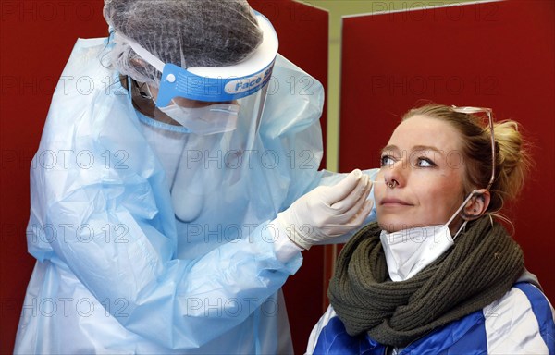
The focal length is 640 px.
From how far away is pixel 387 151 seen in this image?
153 cm

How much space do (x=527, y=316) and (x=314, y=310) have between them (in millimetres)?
1351

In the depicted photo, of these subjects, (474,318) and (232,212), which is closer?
(474,318)

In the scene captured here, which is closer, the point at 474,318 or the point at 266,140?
the point at 474,318

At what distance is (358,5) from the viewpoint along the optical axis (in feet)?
10.6

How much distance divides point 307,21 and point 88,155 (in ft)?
3.97

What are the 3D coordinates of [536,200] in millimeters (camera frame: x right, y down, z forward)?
(836, 73, 2057)

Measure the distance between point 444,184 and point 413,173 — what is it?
73mm

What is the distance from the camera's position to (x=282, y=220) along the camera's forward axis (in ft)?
4.76

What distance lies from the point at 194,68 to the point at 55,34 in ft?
2.24

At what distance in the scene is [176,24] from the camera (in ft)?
4.25

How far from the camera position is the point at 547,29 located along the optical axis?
6.52 ft

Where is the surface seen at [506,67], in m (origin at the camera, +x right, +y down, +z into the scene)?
(0.75, -0.36, 2.08)

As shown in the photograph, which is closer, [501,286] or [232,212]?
[501,286]

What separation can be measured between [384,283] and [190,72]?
607 mm

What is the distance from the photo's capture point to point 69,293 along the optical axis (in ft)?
5.17

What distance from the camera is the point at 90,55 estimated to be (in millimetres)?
1640

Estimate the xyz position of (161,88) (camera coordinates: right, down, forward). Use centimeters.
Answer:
(-24, -18, 130)

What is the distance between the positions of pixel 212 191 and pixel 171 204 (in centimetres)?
11

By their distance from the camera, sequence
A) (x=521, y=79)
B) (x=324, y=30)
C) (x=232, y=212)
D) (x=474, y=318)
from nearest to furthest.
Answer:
(x=474, y=318), (x=232, y=212), (x=521, y=79), (x=324, y=30)

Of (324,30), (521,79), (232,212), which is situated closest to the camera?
(232,212)

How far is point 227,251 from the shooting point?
4.73 ft

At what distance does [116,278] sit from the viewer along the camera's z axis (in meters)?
1.36
